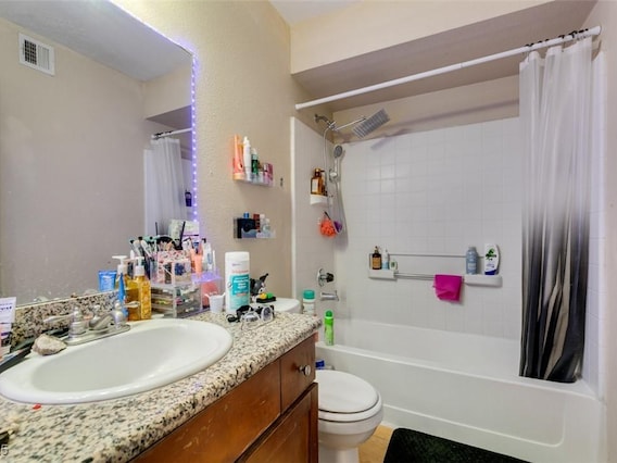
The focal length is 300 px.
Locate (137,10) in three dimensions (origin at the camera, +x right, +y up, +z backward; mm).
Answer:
(-607, 781, -1018)

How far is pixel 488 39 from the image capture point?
66.8 inches

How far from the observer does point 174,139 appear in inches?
45.5

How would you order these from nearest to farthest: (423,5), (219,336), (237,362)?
(237,362) → (219,336) → (423,5)

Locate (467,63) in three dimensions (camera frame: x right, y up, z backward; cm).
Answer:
(82, 87, -158)

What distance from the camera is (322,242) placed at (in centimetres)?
242

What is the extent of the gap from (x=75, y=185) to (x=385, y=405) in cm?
179

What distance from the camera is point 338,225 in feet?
8.42

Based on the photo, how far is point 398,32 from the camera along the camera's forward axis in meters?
1.70

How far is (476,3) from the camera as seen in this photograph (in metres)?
1.54

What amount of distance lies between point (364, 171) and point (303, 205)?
784 mm

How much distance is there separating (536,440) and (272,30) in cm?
256

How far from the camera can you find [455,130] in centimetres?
230

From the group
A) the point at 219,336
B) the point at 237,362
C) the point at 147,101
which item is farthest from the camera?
the point at 147,101

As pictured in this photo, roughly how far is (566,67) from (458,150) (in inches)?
32.3

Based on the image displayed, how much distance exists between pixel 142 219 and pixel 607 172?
6.40 ft

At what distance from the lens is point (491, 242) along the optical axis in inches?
86.4

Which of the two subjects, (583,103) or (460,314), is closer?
(583,103)

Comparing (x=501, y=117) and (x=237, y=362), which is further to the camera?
(x=501, y=117)

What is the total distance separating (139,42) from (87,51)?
0.68 feet

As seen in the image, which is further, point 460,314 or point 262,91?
point 460,314

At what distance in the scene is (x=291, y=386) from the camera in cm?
81

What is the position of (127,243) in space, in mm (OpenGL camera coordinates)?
(-613, -43, -971)
